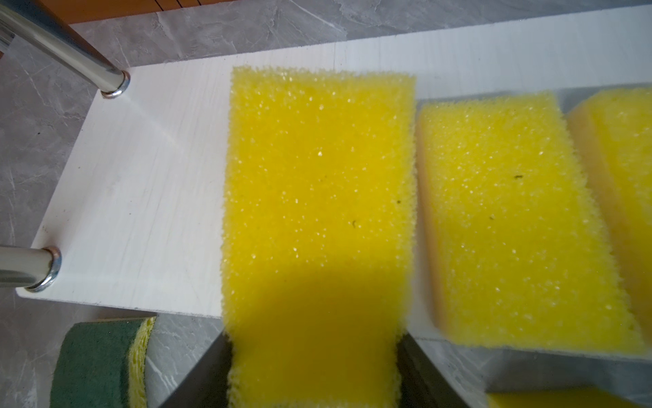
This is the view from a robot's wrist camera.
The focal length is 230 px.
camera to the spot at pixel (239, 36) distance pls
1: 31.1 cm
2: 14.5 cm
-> 1
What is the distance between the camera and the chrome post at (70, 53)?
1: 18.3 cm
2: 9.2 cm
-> 1
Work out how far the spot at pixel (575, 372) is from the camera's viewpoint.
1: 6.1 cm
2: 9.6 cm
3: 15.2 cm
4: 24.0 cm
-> 3
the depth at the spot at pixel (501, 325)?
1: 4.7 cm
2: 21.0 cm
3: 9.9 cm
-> 3
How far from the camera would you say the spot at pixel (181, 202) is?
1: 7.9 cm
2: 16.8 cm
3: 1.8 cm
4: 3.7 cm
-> 2
